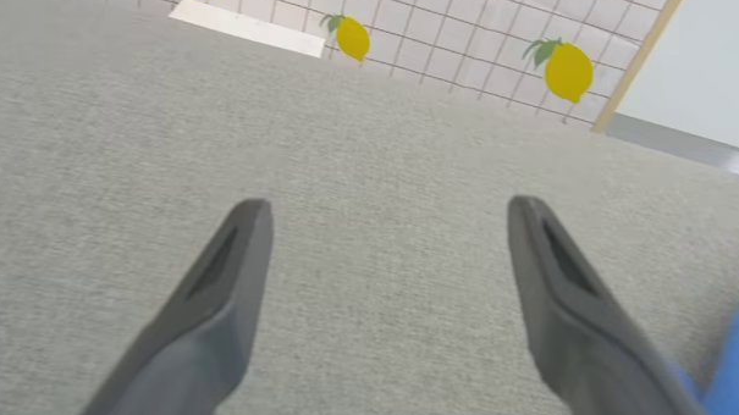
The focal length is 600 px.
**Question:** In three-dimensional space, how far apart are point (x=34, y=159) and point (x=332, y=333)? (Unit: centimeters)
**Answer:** Around 14.4 cm

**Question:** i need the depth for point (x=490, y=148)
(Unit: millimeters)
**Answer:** Around 354 mm

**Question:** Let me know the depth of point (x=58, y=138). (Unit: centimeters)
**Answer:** Around 25.6 cm

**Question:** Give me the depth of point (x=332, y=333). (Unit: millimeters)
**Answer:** Around 216 mm

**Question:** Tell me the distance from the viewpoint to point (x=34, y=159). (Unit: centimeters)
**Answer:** Around 24.3 cm

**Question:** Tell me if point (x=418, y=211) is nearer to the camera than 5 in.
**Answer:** No

